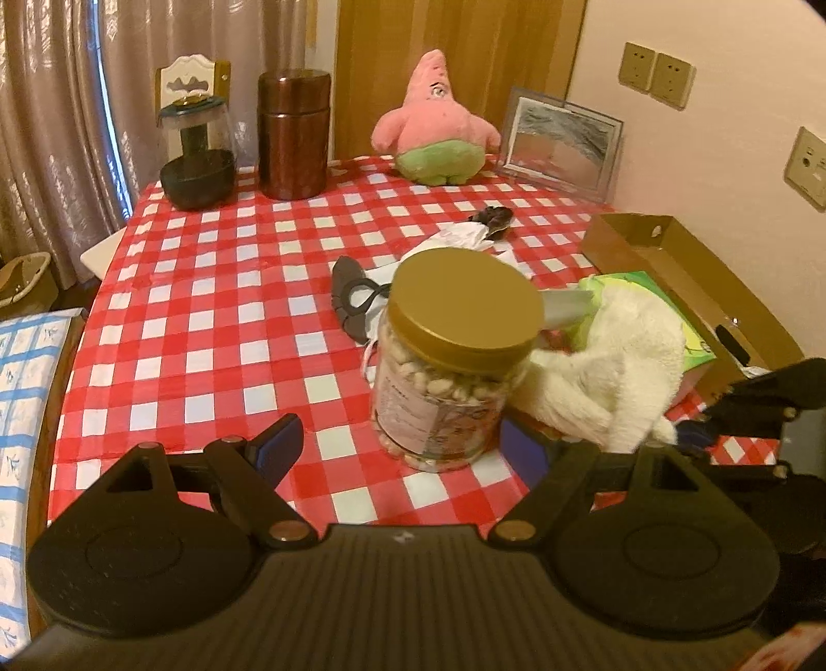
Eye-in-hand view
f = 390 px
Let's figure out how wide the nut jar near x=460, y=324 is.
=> 9.0cm
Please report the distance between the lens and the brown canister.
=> 45.1cm
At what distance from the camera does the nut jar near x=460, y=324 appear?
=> 20.2cm
